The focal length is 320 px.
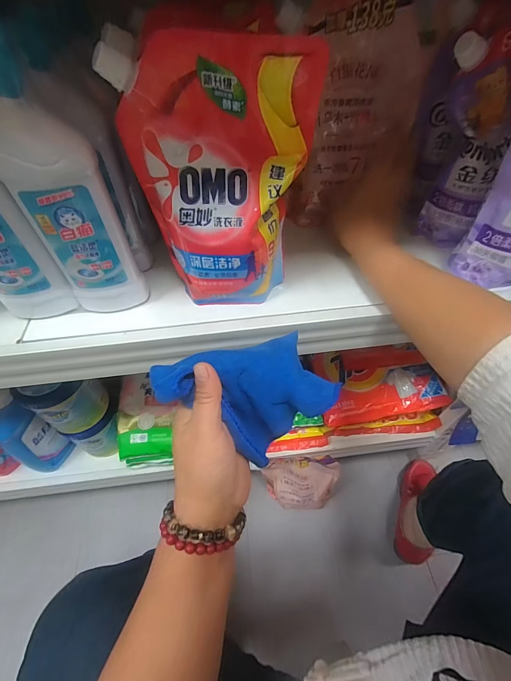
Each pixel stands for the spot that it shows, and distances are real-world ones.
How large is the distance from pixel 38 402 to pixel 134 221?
356mm

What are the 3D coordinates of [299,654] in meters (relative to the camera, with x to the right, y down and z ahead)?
(0.090, 0.634, 0.649)

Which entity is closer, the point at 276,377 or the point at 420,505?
the point at 276,377

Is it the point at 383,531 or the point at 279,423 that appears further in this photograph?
the point at 383,531

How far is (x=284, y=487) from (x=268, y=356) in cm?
56.1

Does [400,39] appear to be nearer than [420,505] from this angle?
Yes

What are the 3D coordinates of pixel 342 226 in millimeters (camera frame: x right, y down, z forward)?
(112, -145, 410)

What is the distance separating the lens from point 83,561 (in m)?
0.750

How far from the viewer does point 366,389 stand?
67.7cm

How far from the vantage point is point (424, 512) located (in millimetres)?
620

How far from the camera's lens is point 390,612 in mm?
669

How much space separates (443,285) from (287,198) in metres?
0.272

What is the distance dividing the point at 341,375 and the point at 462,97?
0.496 m

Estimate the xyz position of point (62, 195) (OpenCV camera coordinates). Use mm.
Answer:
(-167, -126, 279)

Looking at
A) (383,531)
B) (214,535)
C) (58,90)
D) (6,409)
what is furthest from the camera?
(383,531)

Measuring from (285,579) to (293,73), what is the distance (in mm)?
885

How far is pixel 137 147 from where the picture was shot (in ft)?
0.927

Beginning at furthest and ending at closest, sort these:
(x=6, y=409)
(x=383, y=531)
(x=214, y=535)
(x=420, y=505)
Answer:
1. (x=383, y=531)
2. (x=420, y=505)
3. (x=6, y=409)
4. (x=214, y=535)

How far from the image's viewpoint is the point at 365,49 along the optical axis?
36.2 cm

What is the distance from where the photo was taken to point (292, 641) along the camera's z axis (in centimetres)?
66.1

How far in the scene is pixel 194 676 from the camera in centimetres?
25.0

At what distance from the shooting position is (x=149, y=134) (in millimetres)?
277

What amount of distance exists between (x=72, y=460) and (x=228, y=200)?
686mm
